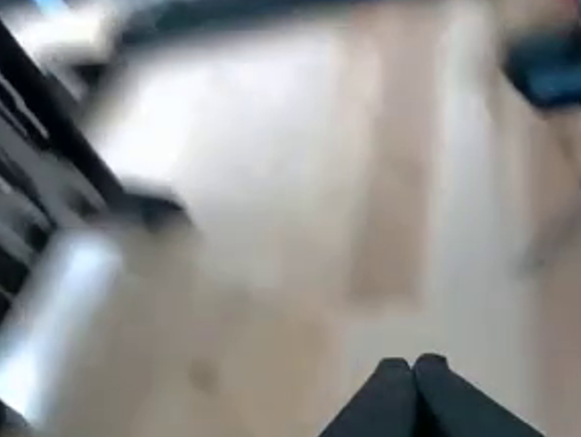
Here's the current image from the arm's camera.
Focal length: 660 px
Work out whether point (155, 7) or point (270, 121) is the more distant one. Point (155, 7)
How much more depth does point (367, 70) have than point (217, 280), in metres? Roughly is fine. 0.10 meters
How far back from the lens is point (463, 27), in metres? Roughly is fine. 0.49 meters
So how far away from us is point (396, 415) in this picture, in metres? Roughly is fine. 0.08 meters
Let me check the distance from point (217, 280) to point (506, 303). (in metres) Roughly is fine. 0.18 meters
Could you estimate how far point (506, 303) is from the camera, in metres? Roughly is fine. 0.31 meters
